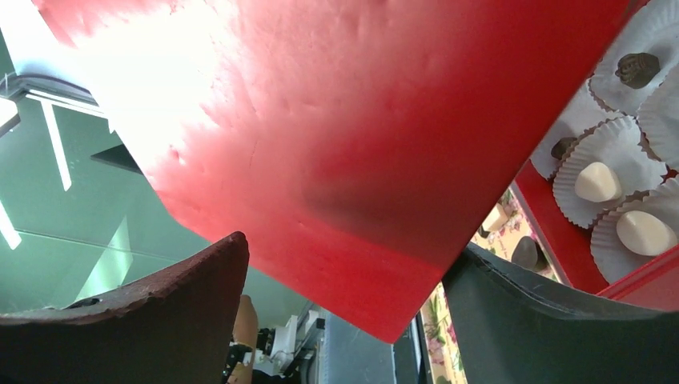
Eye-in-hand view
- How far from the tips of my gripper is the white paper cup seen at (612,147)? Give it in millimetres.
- about 255 mm
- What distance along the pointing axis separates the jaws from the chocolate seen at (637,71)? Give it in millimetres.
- about 166 mm
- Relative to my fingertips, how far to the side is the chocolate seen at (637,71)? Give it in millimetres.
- 237 mm to the right
